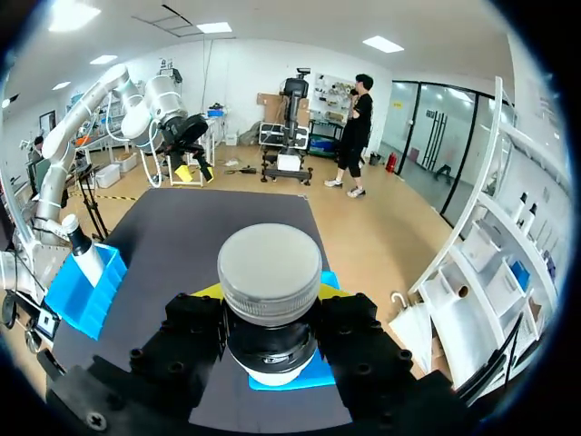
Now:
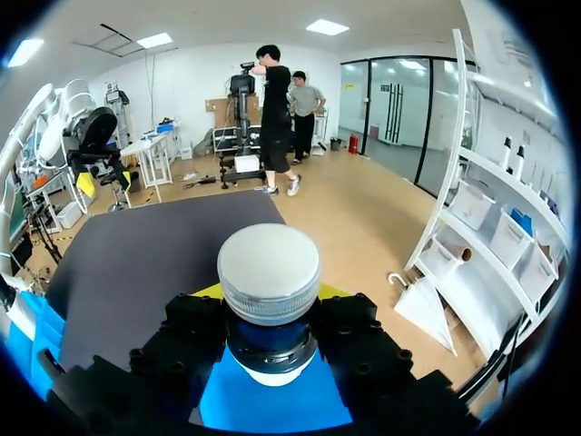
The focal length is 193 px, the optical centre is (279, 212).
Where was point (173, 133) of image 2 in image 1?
[222, 118]
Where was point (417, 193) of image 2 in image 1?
[439, 223]
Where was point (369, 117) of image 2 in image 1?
[411, 140]
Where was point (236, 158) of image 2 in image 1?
[279, 155]
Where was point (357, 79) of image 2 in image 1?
[405, 99]
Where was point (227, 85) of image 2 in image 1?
[282, 86]
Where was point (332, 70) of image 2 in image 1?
[383, 85]
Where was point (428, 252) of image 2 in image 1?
[431, 282]
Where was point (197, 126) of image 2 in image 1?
[245, 116]
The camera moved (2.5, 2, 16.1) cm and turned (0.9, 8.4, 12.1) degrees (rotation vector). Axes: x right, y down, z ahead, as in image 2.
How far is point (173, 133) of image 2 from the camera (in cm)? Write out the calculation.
Match in image 1: (222, 118)
Lens distortion: too large to triangulate
Depth by eye ≈ 311.2 cm
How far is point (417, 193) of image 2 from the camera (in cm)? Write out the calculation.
Match in image 1: (439, 223)
Lens distortion: too large to triangulate
Depth by eye ≈ 238.9 cm
